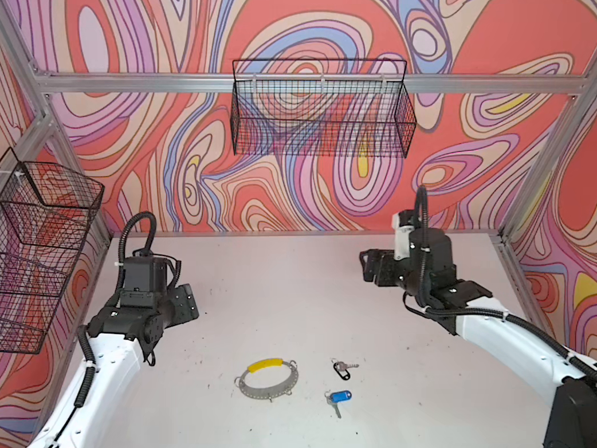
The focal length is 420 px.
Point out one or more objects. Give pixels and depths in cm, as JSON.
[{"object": "large keyring with yellow sleeve", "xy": [270, 393], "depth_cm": 91.7}, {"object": "key with blue tag", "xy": [344, 396], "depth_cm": 91.7}, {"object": "key with black tag", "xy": [341, 366], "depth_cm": 96.2}]
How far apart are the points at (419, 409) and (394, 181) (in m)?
0.60
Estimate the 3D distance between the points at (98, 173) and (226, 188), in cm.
33.5
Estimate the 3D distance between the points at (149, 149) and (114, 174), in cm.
13.0
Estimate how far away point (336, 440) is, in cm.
86.1
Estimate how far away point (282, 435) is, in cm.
86.7
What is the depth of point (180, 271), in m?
0.72
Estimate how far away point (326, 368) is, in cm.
96.5
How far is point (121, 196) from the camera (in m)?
1.17
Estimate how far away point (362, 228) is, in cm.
128.3
